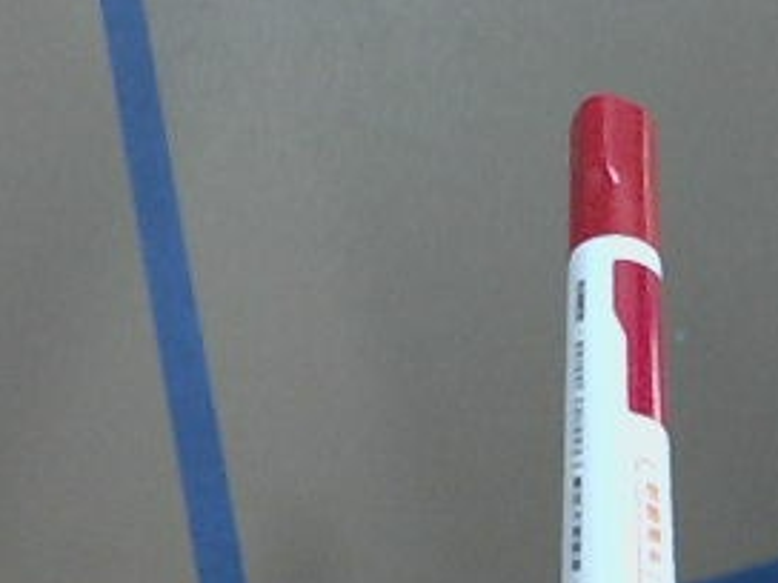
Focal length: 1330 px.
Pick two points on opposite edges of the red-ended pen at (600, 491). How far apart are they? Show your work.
Physical size ~ 1.3 cm
Edge pixels: (564, 491), (667, 491)
Size in the image = 667 - 564 = 103 px
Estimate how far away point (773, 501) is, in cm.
34.7
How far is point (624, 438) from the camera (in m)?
0.169
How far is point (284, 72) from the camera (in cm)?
33.2
